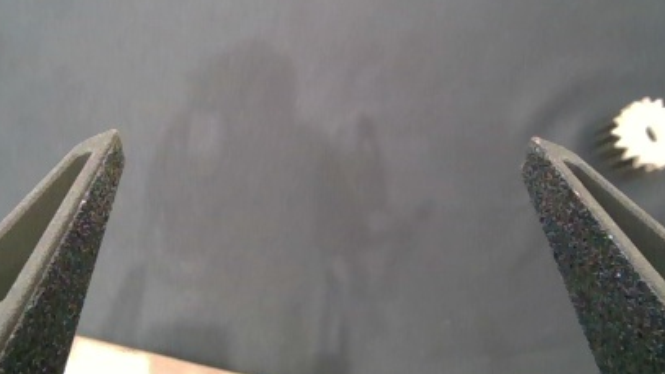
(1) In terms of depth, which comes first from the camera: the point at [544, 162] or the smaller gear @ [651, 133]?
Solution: point at [544, 162]
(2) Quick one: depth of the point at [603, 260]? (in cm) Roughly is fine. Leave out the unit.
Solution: 10
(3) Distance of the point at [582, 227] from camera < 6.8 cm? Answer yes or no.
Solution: no
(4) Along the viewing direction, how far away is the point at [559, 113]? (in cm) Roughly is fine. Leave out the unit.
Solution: 35
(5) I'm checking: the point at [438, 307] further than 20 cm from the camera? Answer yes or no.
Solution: yes
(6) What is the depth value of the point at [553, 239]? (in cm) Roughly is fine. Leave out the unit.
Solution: 12
